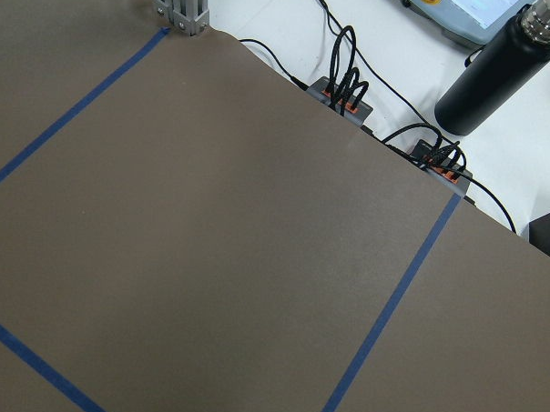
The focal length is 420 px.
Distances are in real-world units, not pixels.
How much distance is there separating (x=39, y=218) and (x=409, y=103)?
520 mm

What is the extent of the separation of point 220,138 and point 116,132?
0.371 ft

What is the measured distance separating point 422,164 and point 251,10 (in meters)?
0.380

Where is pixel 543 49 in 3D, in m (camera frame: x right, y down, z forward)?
(0.314, -0.183, 0.489)

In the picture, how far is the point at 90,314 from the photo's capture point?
0.388 meters

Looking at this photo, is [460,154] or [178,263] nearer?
[178,263]

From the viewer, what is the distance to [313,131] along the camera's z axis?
0.494 metres

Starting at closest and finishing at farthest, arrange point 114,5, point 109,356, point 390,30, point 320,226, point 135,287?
point 109,356
point 135,287
point 320,226
point 114,5
point 390,30

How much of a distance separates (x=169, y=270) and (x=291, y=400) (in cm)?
16.8

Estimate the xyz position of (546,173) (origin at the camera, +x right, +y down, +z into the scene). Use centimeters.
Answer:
(42.1, -5.1, 64.9)

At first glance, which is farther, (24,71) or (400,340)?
(24,71)

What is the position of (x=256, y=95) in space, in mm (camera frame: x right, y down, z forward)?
(-22, -131, 500)

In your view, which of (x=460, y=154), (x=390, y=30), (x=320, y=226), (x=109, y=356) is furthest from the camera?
(x=390, y=30)

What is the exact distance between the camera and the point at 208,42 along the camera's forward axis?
51.6cm

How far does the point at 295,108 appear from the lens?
0.502m

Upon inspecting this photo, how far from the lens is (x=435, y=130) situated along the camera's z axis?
565mm

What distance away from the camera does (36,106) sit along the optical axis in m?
0.455

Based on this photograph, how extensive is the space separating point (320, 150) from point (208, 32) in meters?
0.206

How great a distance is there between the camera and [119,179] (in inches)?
17.30

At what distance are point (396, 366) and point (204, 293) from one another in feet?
0.660

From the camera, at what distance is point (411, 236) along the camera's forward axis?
463mm

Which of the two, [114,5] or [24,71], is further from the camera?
[114,5]

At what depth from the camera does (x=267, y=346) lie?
40.0cm
